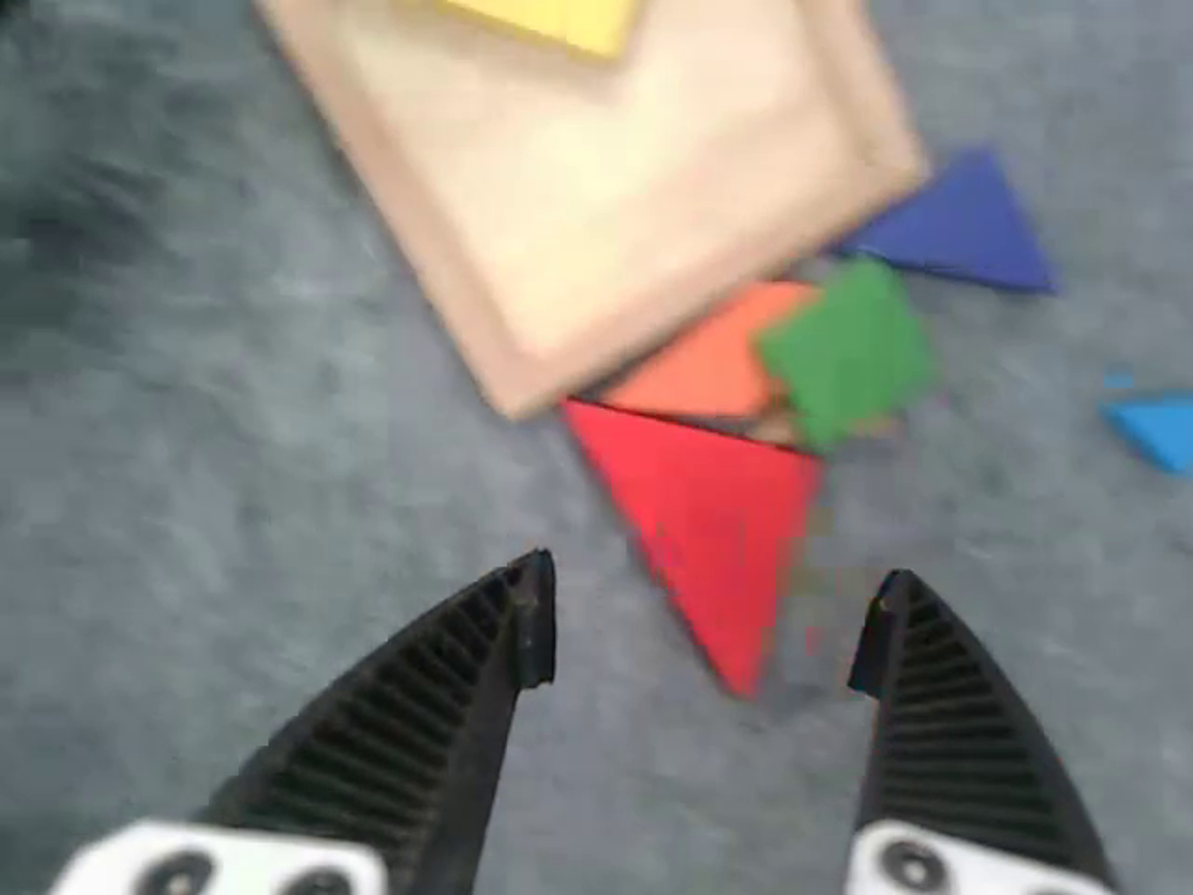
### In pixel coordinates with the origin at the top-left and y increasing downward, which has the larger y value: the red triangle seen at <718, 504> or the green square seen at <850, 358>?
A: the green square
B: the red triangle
B

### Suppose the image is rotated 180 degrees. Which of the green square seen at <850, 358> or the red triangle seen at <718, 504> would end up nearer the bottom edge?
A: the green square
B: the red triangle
A

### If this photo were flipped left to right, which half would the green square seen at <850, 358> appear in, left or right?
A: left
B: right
A

